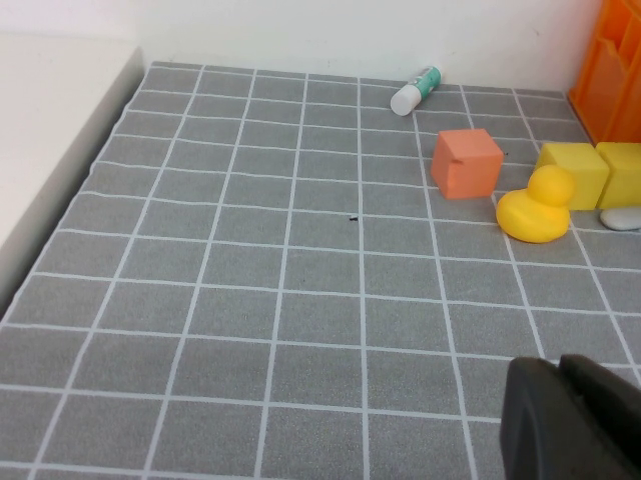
Q1. Hey, which is nearer the camera, the spot at x=372, y=234 or the spot at x=536, y=429?
A1. spot at x=536, y=429

Q2. Which is the far one, the spot at x=504, y=348 or the spot at x=616, y=98?
A2. spot at x=616, y=98

Q3. closer to camera: the spot at x=243, y=116 or the spot at x=109, y=403?
A3. spot at x=109, y=403

Q4. Give me the direct distance from the spot at x=243, y=116 to the spot at x=536, y=429. Report lengths in cm.
A4. 51.0

Q5. Let me check the distance from the spot at x=64, y=30 to the spot at x=372, y=234. Report lengths in cm.
A5. 41.2

